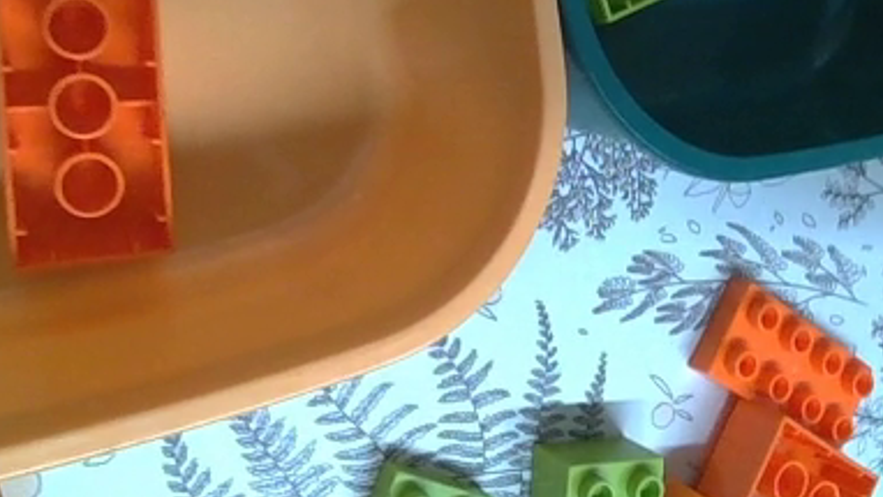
Looking at the front of a transparency of this image, is the orange brick at (759, 350) on the right or left of the orange lego at (70, 8)?
[A] left [B] right
=> [B] right
If a crop box centered on the orange brick at (759, 350) were slid until it was centered on the orange lego at (70, 8), would it slide right or left?
[A] left [B] right
=> [A] left
Which would a tape measure from the camera show a bigger reading for, the orange brick at (759, 350) or the orange lego at (70, 8)?
[A] the orange brick [B] the orange lego
=> [A] the orange brick
